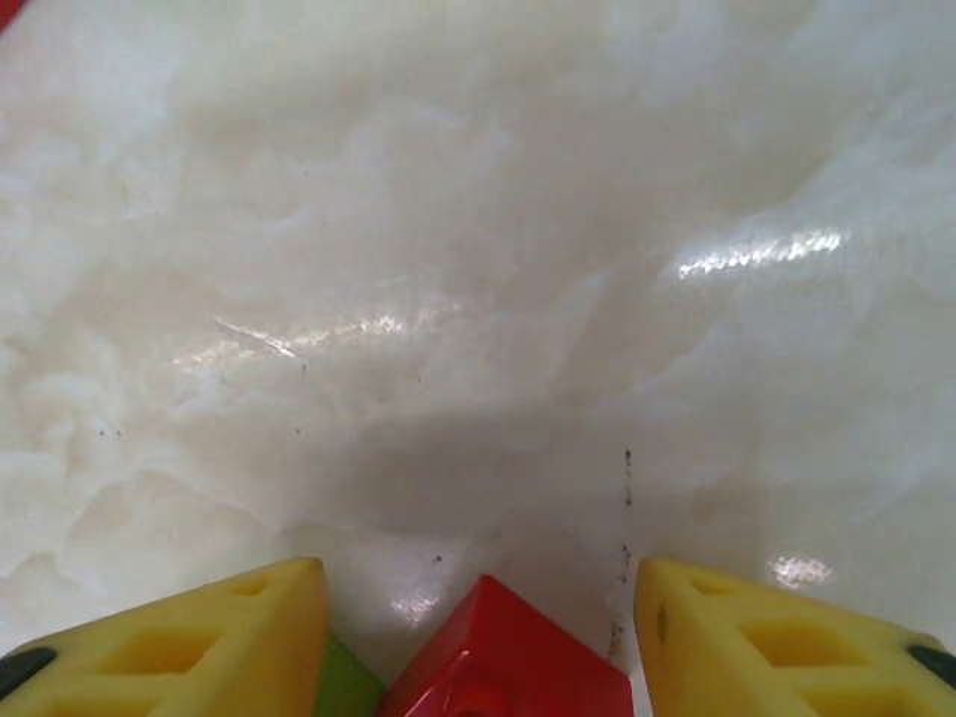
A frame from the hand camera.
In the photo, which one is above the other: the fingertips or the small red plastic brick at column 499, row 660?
the fingertips

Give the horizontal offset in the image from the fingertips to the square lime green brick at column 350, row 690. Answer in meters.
0.024 m left

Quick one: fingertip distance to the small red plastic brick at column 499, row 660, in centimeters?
1.4 cm

